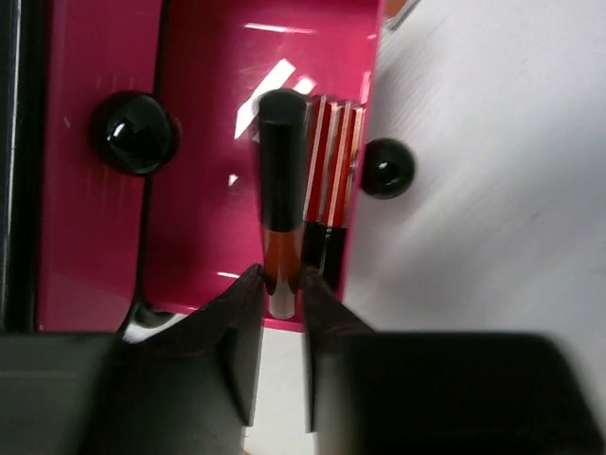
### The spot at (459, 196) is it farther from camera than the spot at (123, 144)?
yep

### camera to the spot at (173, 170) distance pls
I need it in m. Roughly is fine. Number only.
0.21

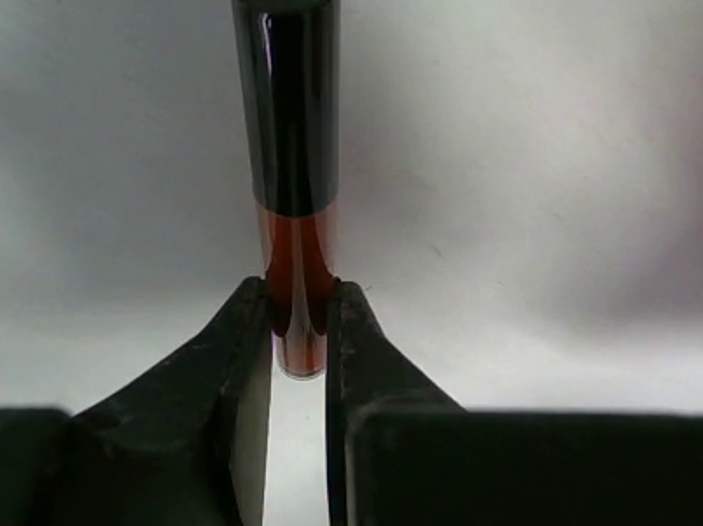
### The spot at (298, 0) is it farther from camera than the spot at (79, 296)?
nope

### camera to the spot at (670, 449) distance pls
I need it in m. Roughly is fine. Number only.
0.03

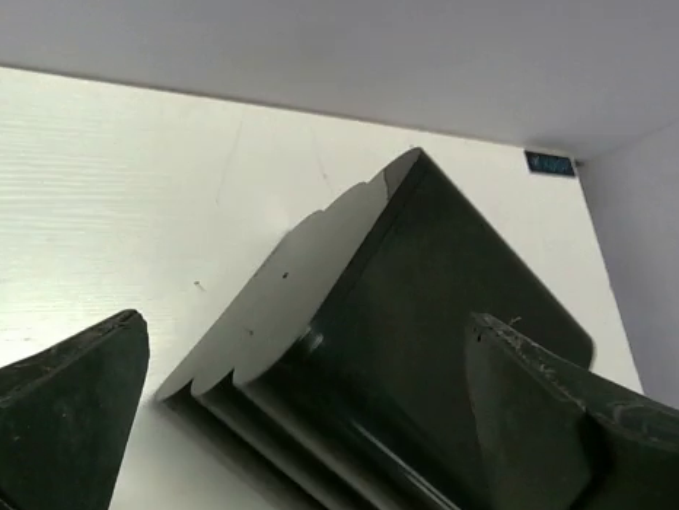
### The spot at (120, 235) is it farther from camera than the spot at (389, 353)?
yep

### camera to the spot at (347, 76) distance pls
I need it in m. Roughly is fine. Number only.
0.51

